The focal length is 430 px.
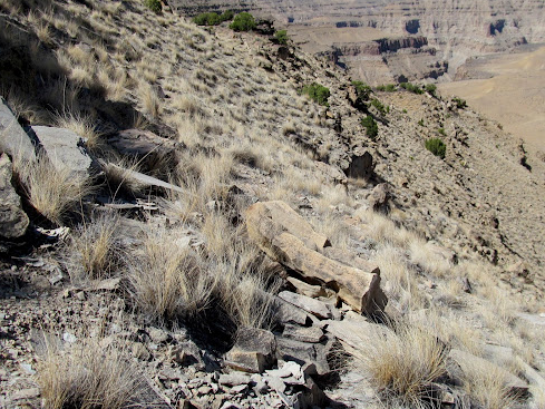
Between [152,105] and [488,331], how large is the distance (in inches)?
257

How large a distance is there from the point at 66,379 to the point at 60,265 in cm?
117

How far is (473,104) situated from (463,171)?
4253 centimetres

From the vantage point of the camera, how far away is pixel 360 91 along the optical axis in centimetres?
2349

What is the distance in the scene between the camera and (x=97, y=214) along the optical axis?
11.4 feet

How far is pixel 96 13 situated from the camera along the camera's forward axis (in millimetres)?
12718

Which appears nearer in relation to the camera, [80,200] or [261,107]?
[80,200]

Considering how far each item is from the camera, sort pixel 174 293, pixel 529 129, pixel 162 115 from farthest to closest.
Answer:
pixel 529 129, pixel 162 115, pixel 174 293

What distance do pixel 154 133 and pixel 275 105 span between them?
23.7 ft

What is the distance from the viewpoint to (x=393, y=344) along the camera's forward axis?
2.88 m

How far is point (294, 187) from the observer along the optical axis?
277 inches

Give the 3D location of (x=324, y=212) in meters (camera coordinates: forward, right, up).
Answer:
(6.58, 0.81, -0.12)

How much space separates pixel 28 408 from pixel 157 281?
1096 millimetres

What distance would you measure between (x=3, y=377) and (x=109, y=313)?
28.1 inches

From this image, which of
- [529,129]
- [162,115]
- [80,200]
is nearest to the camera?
[80,200]

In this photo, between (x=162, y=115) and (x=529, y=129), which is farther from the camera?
(x=529, y=129)

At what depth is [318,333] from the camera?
3.05 metres

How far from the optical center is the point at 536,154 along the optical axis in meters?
28.9

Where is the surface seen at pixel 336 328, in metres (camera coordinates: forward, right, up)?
(3.26, 0.48, -0.93)

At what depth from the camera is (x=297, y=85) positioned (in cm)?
1795

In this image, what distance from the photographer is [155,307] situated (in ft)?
8.53

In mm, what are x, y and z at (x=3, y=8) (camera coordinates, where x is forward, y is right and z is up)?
(8679, -5183, 3808)
